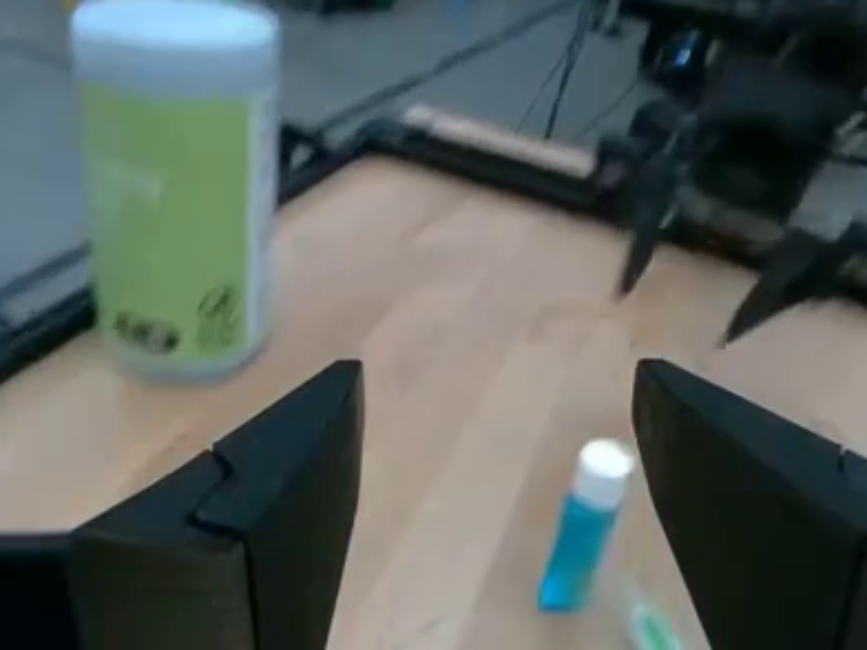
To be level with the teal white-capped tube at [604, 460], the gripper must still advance 0.17 metres.
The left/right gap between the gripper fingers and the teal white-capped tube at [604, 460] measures 0.07 metres to the right.
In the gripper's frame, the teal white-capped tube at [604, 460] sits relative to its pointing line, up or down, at 0.14 metres down.
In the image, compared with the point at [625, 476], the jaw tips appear higher.
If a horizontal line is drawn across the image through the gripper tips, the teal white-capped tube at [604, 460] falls below it.
